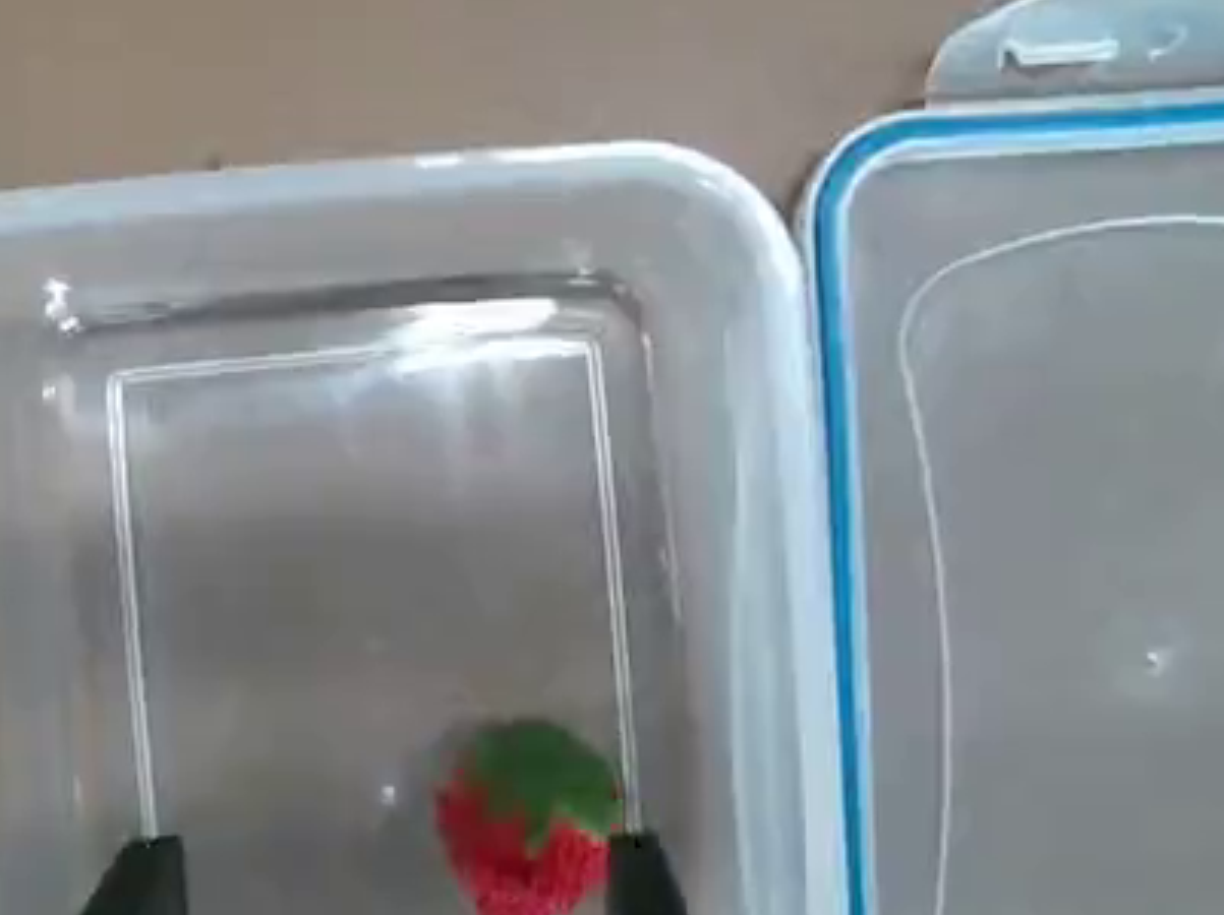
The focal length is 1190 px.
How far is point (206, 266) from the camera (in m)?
0.19
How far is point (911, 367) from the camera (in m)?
0.21
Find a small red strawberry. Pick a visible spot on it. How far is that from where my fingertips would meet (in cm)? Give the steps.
Where the fingertips would meet: pixel (403, 876), depth ≈ 15.6 cm
Small red strawberry: pixel (523, 846), depth ≈ 19.9 cm
Forward = object depth - fingertip depth = 19.9 - 15.6 = 4.3 cm
Right of the fingertips ≈ 1.8 cm
Down from the fingertips ≈ 1.0 cm
Total distance = √(forward² + right² + down²) = √(4.3² + 1.8² + 1.0²) = 4.8 cm
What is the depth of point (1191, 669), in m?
0.21
